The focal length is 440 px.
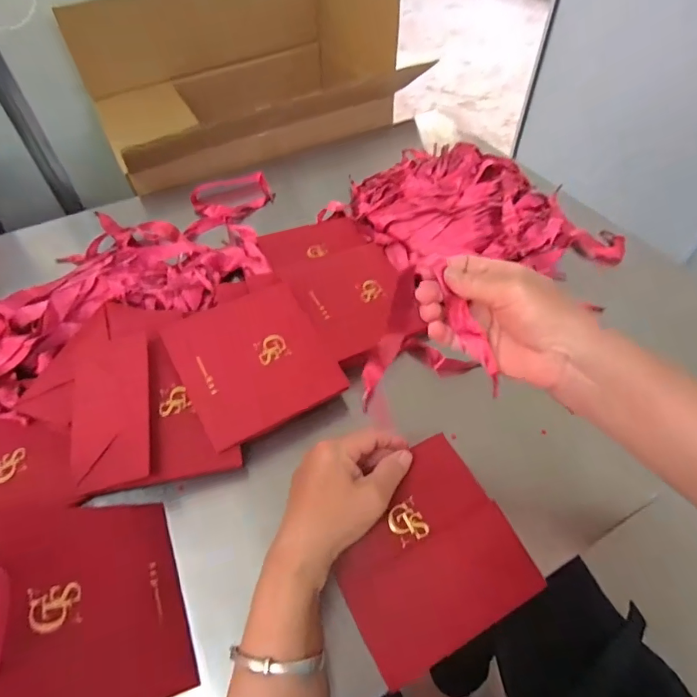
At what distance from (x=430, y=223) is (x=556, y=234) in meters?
0.164

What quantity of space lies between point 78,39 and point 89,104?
0.133m

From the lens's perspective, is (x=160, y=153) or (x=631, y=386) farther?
(x=160, y=153)

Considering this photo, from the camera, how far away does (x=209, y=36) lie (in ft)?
3.753

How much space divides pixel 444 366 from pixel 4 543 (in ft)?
1.304

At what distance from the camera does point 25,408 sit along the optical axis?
422 mm

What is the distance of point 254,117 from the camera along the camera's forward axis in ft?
3.088

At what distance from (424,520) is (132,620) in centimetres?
22.3

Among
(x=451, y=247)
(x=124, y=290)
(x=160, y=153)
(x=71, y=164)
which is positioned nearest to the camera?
(x=124, y=290)

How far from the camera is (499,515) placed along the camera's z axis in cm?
36.0

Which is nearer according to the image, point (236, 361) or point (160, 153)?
point (236, 361)

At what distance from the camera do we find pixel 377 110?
1041 millimetres

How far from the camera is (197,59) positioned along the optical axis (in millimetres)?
1159

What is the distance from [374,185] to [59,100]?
98.0 cm

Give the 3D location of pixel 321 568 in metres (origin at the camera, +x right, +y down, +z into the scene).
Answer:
(-0.018, 0.146, 0.298)

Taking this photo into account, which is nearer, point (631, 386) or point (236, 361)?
point (631, 386)

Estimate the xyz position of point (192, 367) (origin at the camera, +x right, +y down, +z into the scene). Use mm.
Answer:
(-147, 18, 419)

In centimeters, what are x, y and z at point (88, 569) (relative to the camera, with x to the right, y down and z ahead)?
(-18.4, 15.6, 31.6)

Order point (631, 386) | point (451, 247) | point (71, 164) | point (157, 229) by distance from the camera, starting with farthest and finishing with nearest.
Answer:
point (71, 164) → point (157, 229) → point (451, 247) → point (631, 386)

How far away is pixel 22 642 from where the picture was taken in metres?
0.259

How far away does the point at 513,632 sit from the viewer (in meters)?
0.524

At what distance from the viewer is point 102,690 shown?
0.945 feet

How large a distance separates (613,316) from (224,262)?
0.527 meters
